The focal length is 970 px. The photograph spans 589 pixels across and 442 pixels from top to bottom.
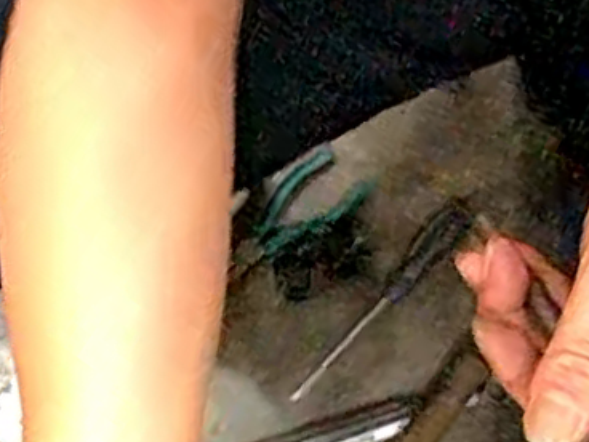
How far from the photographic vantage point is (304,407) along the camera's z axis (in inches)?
33.60

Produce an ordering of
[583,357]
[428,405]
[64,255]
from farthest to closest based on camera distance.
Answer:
[428,405]
[64,255]
[583,357]

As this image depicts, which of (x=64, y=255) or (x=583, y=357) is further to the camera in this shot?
(x=64, y=255)

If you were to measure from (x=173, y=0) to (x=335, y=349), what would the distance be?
0.58m

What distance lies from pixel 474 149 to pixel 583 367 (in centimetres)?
58.9

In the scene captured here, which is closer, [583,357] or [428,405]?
[583,357]

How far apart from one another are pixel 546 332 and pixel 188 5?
169 millimetres

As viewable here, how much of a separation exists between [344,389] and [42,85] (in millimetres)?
569

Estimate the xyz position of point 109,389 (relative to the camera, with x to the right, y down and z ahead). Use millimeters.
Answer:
(-66, 60, 348)

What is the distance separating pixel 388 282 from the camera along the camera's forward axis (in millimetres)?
873

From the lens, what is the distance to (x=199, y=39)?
343mm

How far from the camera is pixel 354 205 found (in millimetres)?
891

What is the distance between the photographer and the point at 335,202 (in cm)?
89.1

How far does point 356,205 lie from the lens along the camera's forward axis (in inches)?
35.07

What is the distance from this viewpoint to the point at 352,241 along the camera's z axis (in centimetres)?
88.4

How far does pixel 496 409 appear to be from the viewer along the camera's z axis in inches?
31.90

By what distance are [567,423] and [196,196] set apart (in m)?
0.15

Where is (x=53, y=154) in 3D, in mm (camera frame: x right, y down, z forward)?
(-84, -23, 336)

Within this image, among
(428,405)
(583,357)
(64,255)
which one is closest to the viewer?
(583,357)

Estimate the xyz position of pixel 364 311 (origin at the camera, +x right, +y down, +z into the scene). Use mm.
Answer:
(62, 81, 872)

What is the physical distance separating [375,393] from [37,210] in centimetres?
55.0

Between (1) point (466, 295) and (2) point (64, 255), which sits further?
(1) point (466, 295)

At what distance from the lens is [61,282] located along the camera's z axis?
1.135ft
